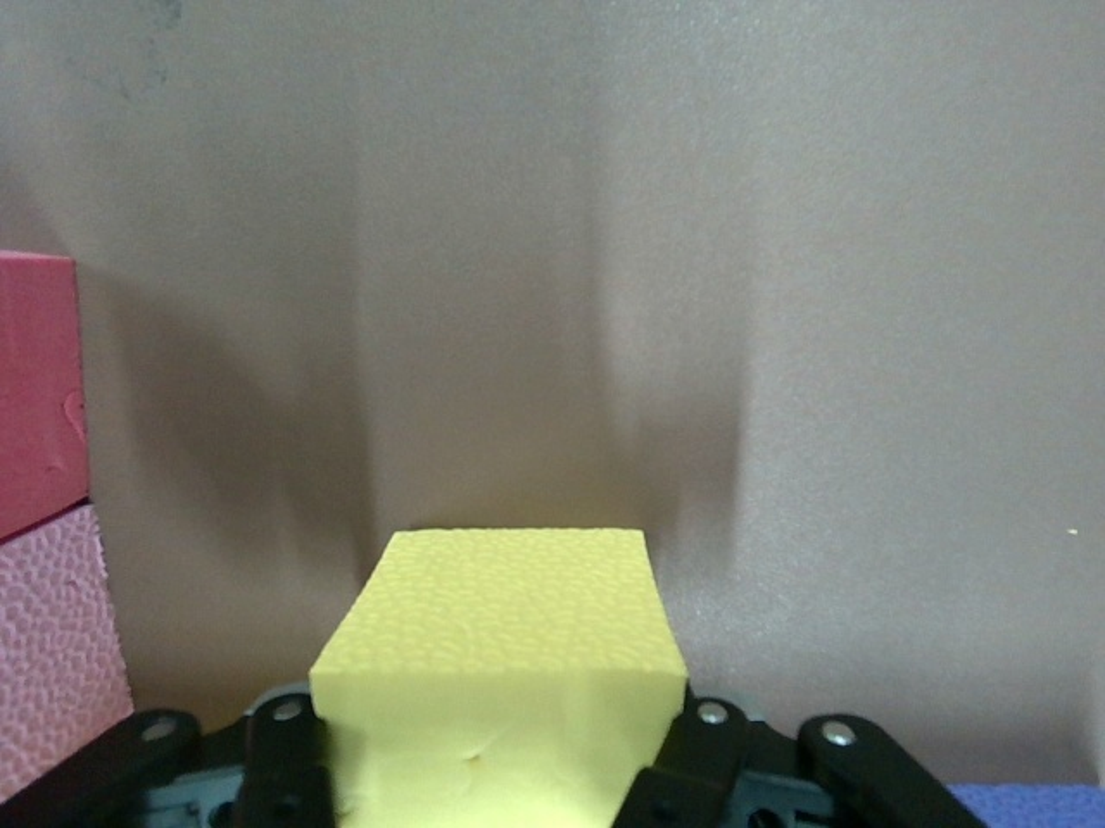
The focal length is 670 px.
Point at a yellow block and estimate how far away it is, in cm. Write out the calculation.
Pixel: (501, 680)
Opposite edges: (311, 678), (686, 678)
Apparent size = 686 − 311 = 375 px
Physical size ≈ 6.0 cm
Distance = focal length × physical size / apparent size = 670 × 6.0 / 375 = 10.7 cm
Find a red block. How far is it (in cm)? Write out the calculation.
Pixel: (44, 452)
Opposite edges: (44, 256), (44, 520)
Apparent size = 520 − 256 = 264 px
Physical size ≈ 6.0 cm
Distance = focal length × physical size / apparent size = 670 × 6.0 / 264 = 15.2 cm
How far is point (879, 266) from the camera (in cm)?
14.5
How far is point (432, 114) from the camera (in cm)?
14.2
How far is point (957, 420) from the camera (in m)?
0.152
